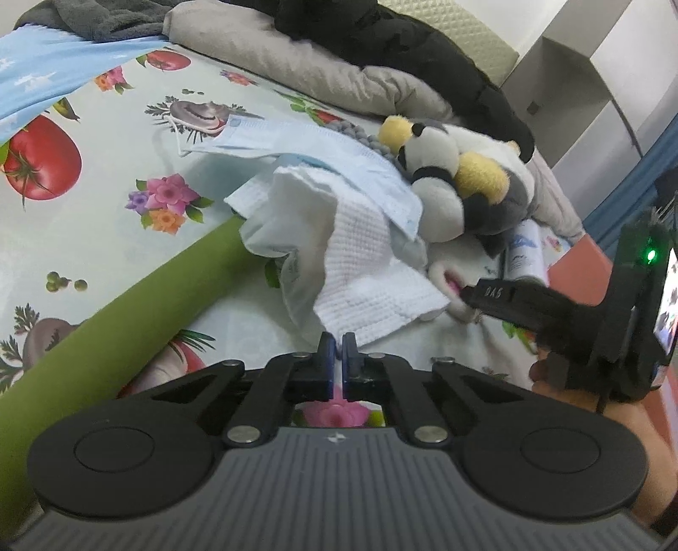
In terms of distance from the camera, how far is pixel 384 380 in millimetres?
92

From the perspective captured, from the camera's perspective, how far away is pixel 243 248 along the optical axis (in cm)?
16.7

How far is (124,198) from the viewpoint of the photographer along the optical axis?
0.555 ft

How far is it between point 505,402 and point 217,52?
51.8 centimetres

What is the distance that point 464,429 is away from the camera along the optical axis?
66 mm

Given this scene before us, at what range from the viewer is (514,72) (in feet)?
4.915

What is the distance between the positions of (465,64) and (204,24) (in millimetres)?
442

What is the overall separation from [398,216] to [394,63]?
0.414 meters

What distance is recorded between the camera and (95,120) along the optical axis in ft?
0.588

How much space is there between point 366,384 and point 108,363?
100mm

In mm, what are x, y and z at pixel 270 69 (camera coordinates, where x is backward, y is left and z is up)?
(-397, 100, 292)

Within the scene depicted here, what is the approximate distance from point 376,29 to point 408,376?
0.587 meters

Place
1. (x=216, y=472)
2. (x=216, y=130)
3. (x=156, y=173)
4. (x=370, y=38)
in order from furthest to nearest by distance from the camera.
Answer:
(x=370, y=38)
(x=216, y=130)
(x=156, y=173)
(x=216, y=472)

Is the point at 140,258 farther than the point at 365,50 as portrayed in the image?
No

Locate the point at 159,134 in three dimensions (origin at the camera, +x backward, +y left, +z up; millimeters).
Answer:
(-220, 151, 111)

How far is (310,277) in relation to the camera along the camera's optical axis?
0.520 feet

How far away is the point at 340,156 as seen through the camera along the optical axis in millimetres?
225

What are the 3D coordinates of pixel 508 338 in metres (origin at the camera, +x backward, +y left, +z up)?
(-0.290, -0.176, -0.074)

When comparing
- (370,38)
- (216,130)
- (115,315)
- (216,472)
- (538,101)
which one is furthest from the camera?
(538,101)

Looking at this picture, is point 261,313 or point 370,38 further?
point 370,38

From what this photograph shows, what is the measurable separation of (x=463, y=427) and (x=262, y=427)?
0.155 feet

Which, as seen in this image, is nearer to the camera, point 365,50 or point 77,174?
point 77,174

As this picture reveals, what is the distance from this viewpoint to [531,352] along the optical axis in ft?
0.972
